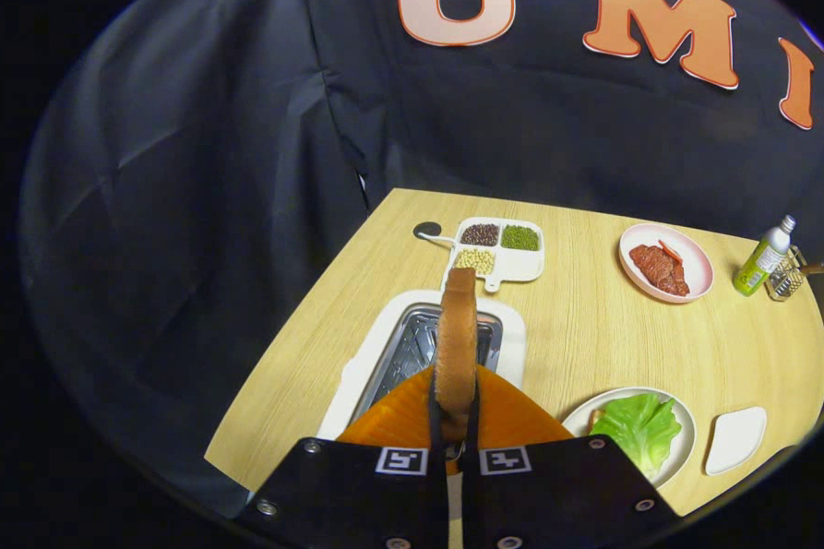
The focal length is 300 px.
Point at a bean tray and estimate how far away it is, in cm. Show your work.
Position in the image: (498, 251)
Edge pixels: (452, 251), (544, 259)
Span in the image = √((544 − 452)² + (259 − 251)²) = 92 px
True span ≈ 15.8 cm
Distance = focal length × true span ÷ span in the image = 300 × 15.8 ÷ 92 = 51.5 cm
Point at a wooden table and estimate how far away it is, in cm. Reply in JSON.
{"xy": [586, 327], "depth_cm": 40.1}
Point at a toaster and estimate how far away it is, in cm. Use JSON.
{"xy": [420, 343], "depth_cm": 25.8}
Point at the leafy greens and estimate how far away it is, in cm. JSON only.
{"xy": [640, 426], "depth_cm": 23.6}
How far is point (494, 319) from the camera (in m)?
0.234
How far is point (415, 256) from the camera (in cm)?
54.0
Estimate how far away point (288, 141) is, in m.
0.671
